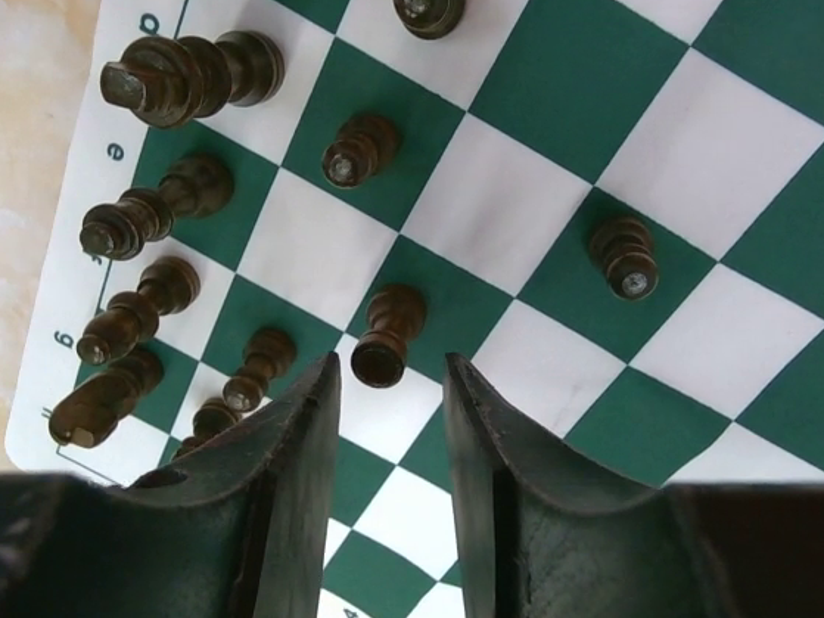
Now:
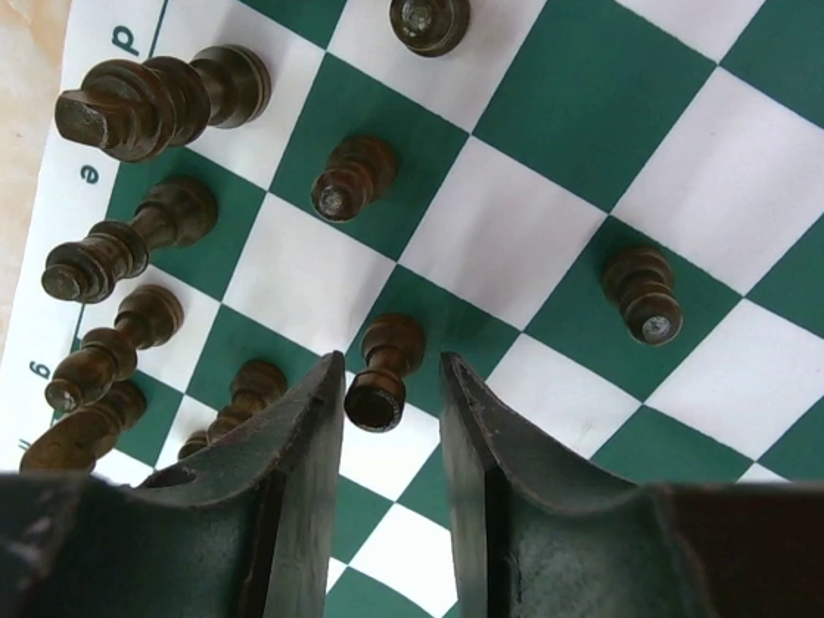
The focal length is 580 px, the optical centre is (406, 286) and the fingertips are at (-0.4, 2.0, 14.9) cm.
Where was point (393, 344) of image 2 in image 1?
[396, 310]
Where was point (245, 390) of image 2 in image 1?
[257, 353]
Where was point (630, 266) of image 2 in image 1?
[612, 232]
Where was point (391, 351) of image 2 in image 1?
[394, 316]
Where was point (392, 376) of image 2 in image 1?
[395, 337]
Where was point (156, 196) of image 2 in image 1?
[179, 169]
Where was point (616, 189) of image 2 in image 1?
[600, 162]
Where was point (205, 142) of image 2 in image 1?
[223, 120]
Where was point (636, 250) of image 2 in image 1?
[618, 218]
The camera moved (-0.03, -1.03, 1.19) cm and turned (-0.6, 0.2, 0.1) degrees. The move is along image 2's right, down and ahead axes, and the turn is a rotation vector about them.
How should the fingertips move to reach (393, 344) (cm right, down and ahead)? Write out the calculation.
In image 1: (396, 310)
Lens distortion: small
With the camera's turn undone = (396, 310) rotated by (0.6, -0.2, -0.1) degrees = (394, 304)
Shift in y = 304 - 344 = -40 px
Pixels from centre = 304 - 286 = 18 px
Depth = (focal length * move down - pixels from centre * move ahead) / shift = (580 * (-1.03) - 18 * 1.19) / (-40) = (-597.4 - 21.42) / (-40) = -618.82 / (-40) = 15.5 cm
Right of the camera = (x - centre x) * depth / focal length = (393 - 406) * 15.5 / 580 = -0.3 cm
Down from the camera = (y - centre y) * depth / focal length = (344 - 286) * 15.5 / 580 = 1.6 cm
Offset = (right, down, depth) - fingertips = (-0.3, 1.6, 15.5) - (-0.4, 2.0, 14.9) = (0.1, -0.4, 0.6) cm
Between the fingers? maybe
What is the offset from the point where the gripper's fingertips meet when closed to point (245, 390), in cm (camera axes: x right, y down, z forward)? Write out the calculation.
In image 1: (257, 353)
Lens distortion: small
With the camera's turn undone = (257, 353) rotated by (0.6, -0.2, -0.1) degrees = (255, 347)
Shift in y = 347 - 390 = -43 px
Pixels from centre = 347 - 286 = 61 px
Depth = (focal length * move down - pixels from centre * move ahead) / shift = (580 * (-1.03) - 61 * 1.19) / (-43) = (-597.4 - 72.59) / (-43) = -669.99 / (-43) = 15.6 cm
Right of the camera = (x - centre x) * depth / focal length = (245 - 406) * 15.6 / 580 = -4.3 cm
Down from the camera = (y - centre y) * depth / focal length = (390 - 286) * 15.6 / 580 = 2.8 cm
Offset = (right, down, depth) - fingertips = (-4.3, 2.8, 15.6) - (-0.4, 2.0, 14.9) = (-3.9, 0.8, 0.7) cm
Between the fingers? maybe
